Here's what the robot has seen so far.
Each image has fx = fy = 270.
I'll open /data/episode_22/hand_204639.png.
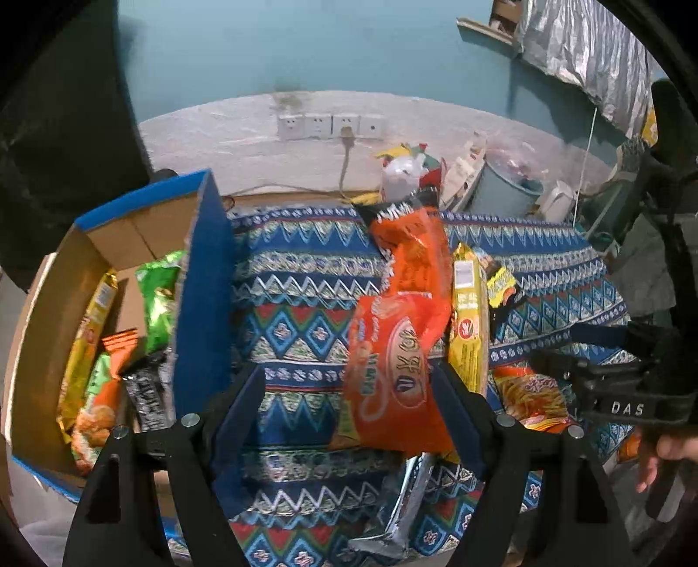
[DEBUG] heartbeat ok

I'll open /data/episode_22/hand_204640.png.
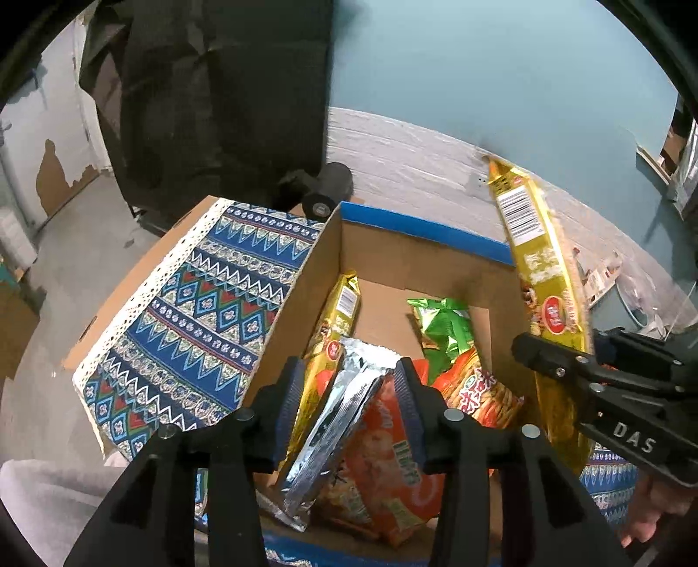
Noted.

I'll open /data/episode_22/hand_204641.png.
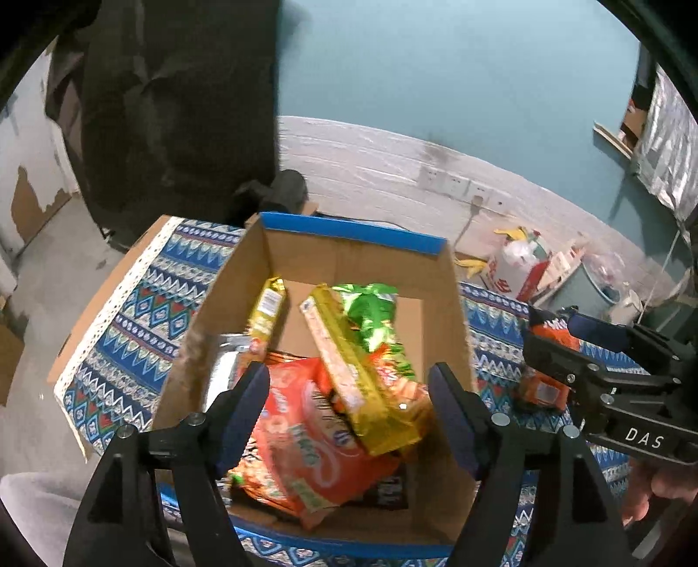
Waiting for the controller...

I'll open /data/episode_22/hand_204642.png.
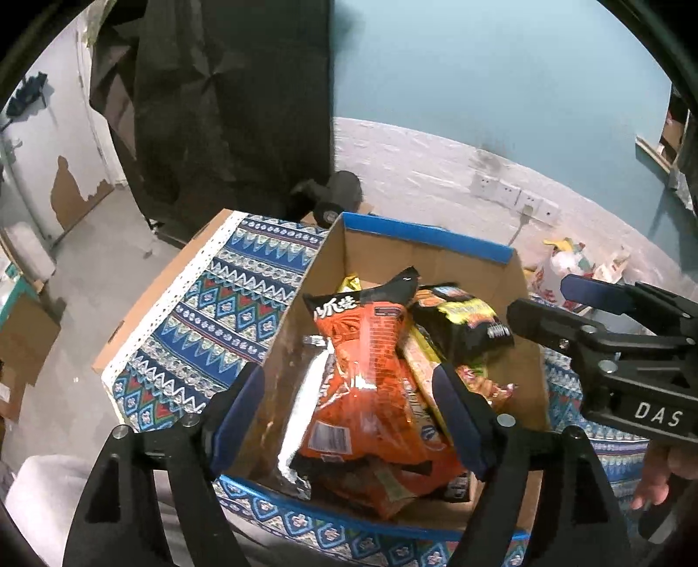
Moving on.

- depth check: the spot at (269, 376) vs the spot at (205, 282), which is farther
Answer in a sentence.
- The spot at (205, 282) sits farther back.
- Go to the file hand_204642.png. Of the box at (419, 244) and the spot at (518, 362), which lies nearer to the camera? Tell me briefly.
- The spot at (518, 362), it seems.
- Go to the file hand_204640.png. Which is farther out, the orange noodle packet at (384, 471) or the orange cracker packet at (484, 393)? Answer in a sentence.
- My answer is the orange cracker packet.
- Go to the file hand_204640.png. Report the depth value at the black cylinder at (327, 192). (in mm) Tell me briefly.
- 735 mm or so.
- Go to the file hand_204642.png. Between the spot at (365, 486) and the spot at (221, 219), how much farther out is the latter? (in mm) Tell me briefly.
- 279 mm behind.
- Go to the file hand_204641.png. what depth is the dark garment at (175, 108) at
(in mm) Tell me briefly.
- Close to 363 mm.
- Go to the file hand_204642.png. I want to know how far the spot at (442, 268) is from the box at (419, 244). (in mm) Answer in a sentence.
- It's about 45 mm.
